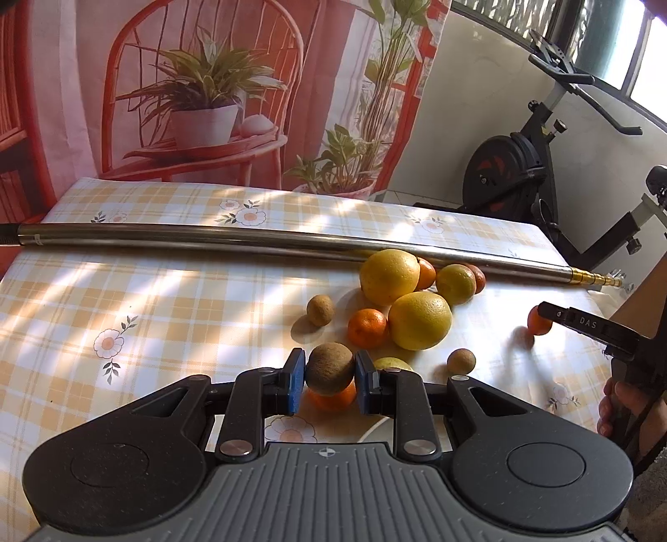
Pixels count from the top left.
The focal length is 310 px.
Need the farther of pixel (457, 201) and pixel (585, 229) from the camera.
pixel (457, 201)
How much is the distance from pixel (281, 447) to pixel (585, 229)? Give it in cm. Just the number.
137.6
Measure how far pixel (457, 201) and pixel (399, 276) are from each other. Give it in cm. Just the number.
147.9
